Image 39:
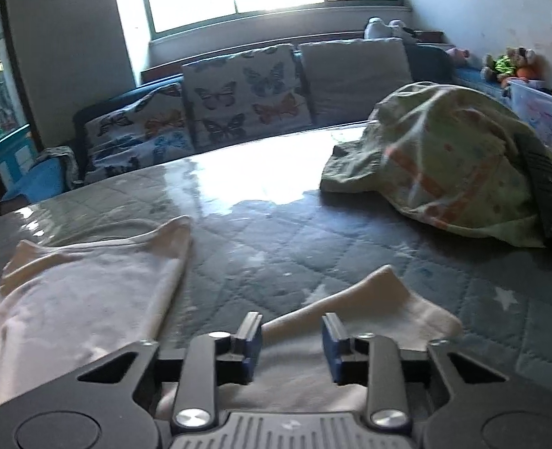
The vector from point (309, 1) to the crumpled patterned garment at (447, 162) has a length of 261.2 cm.
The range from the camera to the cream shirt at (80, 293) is 29.9 cm.
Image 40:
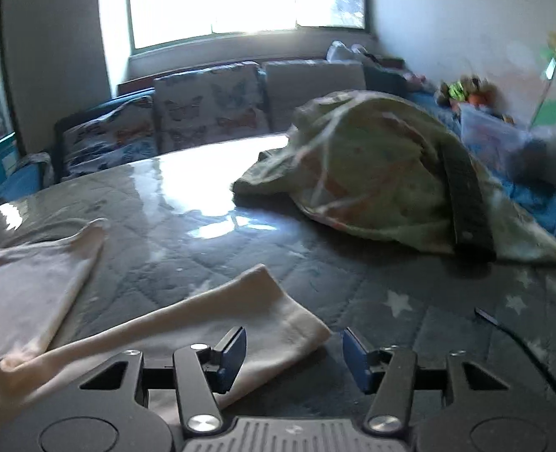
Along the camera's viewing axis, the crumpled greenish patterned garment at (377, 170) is 28.2 cm out.
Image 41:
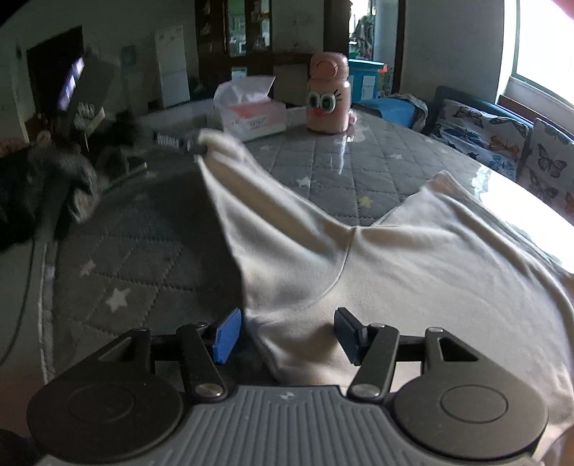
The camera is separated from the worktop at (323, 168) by 35.1 cm.
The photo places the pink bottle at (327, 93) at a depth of 40.3 cm.
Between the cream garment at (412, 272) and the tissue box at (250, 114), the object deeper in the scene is the tissue box.
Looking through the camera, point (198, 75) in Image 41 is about 370.4 cm away.
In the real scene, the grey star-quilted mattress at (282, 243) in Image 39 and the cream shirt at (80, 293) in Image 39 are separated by 21.6 cm, point to point.
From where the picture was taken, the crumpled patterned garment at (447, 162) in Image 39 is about 28.9 cm away.
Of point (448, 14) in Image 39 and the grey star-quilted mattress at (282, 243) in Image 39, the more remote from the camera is point (448, 14) in Image 39.
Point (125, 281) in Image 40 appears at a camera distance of 24.7 cm.
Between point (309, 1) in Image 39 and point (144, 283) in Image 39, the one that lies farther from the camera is point (309, 1) in Image 39.
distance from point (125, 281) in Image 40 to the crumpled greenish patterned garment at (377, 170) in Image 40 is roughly 25.2 cm
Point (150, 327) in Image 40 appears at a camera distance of 18.7 cm.
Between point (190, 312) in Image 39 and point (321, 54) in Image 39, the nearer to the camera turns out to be point (190, 312) in Image 39.
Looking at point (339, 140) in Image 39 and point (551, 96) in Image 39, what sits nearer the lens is point (339, 140) in Image 39.
